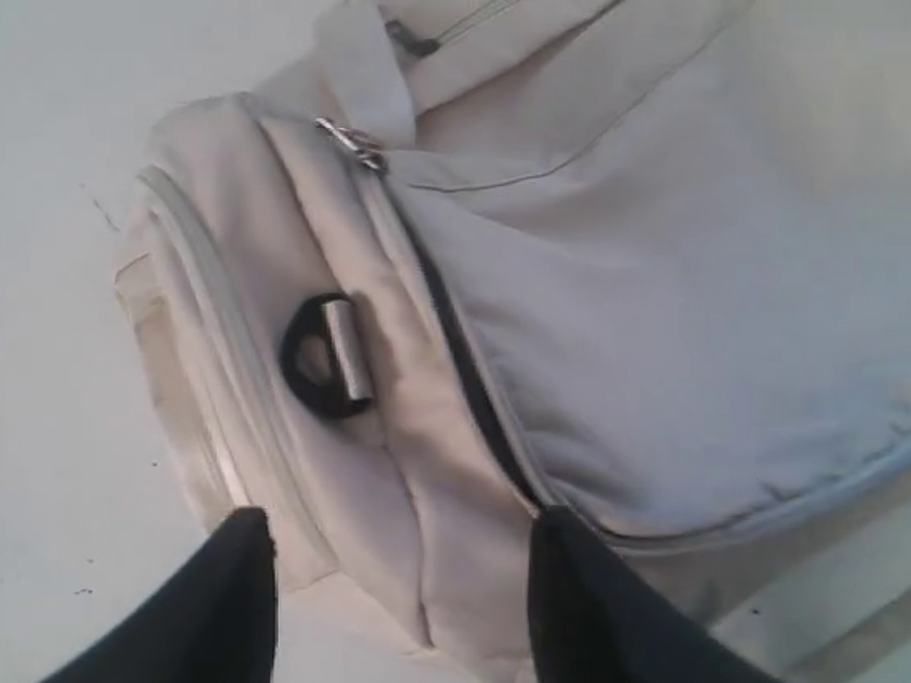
| Fingers up or down in cam image for the zipper slider at [358, 144] | up |
| lateral correction for the zipper slider at [358, 144] | left |
